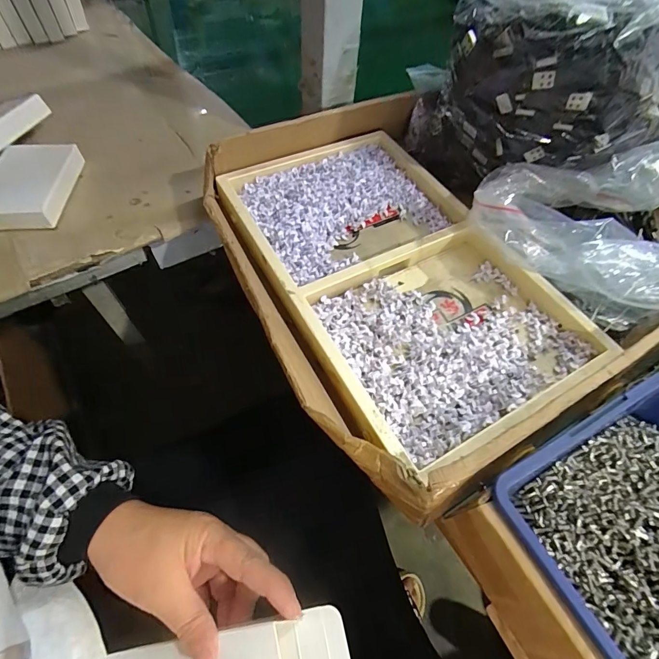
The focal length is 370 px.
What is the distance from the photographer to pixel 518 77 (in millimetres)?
288

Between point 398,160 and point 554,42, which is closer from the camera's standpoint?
point 554,42

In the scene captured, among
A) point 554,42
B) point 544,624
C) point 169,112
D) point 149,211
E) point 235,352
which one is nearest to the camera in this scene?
point 544,624

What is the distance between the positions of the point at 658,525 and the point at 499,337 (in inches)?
5.57

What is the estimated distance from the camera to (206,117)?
516 millimetres

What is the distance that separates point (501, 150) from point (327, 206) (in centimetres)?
16.3

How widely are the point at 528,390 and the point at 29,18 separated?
0.887 m

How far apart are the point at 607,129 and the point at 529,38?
99mm

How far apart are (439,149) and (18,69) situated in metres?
0.638

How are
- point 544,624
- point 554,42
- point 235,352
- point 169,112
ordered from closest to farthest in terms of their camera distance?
point 544,624, point 554,42, point 169,112, point 235,352

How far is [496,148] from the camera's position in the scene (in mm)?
338

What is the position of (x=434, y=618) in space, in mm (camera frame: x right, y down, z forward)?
(227, 627, 811)

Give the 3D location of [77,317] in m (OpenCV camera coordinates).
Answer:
(-0.807, -0.039, 1.198)

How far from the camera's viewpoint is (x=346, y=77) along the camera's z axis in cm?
36.8

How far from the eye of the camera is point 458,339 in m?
0.289

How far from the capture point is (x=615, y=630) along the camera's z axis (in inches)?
6.77

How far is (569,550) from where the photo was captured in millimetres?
191

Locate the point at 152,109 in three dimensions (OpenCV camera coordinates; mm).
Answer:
(-247, -307, 523)

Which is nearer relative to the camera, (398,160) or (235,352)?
(398,160)

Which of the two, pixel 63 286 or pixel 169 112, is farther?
pixel 169 112

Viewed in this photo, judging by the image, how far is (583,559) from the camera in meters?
0.190

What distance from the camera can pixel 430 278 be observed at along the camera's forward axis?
0.330m

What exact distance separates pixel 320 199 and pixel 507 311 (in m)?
0.193
